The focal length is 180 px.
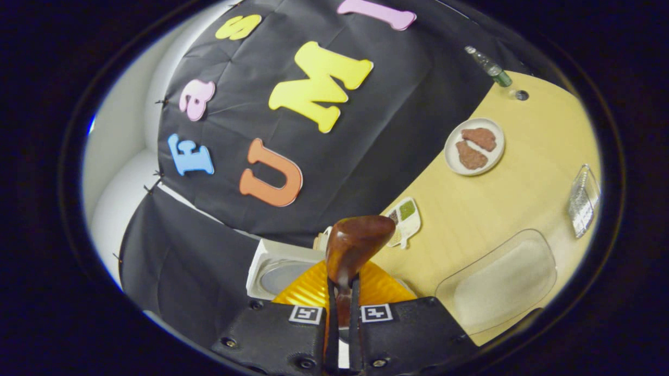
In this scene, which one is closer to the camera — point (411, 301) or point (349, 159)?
point (411, 301)

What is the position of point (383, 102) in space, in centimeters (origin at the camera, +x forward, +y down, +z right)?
(52.6, -33.9, 16.7)

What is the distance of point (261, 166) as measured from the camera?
28.80 inches

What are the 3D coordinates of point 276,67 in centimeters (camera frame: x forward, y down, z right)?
(49.2, -53.5, -23.1)

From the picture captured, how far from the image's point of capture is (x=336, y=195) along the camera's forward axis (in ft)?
2.470

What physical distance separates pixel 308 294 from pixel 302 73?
70.4 cm

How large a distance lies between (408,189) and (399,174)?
7.5 cm

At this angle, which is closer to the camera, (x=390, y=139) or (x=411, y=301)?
(x=411, y=301)

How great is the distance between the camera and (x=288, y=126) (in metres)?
0.627

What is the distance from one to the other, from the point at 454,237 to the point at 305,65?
78.7 cm

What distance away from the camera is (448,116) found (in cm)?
49.6

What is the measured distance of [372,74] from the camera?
472 millimetres

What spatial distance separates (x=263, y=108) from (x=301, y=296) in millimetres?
723

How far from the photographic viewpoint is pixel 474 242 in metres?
0.284

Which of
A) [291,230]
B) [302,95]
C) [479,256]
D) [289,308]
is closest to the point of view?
[289,308]

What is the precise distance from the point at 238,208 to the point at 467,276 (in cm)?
96.4

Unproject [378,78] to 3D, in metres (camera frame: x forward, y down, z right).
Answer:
(0.479, -0.430, 0.148)

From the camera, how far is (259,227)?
0.825 meters

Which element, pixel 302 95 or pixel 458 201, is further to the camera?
pixel 302 95

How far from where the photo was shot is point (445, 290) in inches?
10.86

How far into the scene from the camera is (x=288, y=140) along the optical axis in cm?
66.0

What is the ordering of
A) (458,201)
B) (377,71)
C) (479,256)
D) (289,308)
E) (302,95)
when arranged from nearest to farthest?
(289,308)
(479,256)
(458,201)
(377,71)
(302,95)

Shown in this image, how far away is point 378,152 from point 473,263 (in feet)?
1.722
